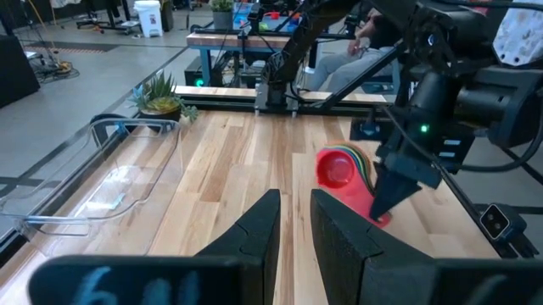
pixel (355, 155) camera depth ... 397 mm
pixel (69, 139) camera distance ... 2404 mm
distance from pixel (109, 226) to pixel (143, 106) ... 329 mm
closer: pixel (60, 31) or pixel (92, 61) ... pixel (92, 61)
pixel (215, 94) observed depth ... 898 mm
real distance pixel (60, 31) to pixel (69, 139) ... 4386 mm
